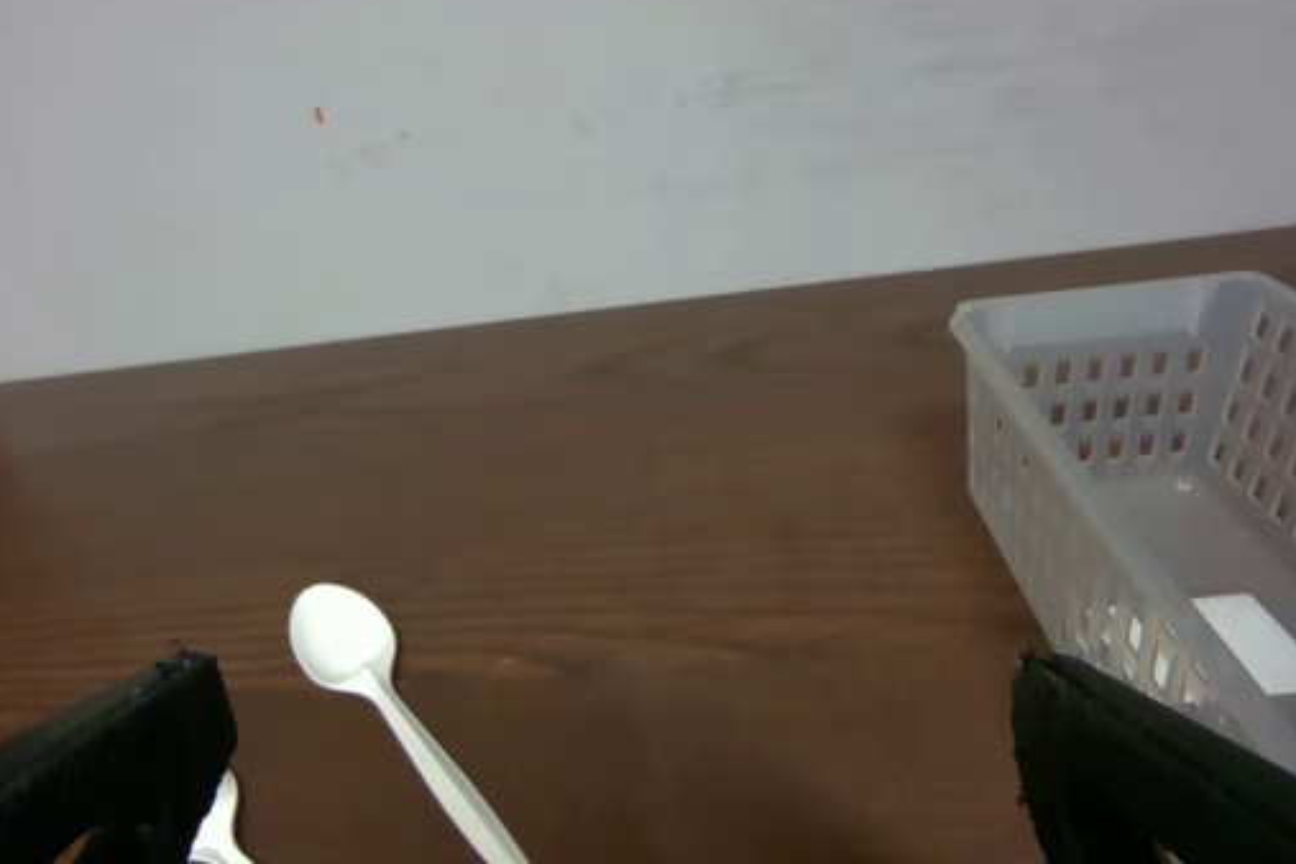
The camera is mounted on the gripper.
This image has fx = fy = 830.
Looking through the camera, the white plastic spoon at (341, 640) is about 337 mm away.
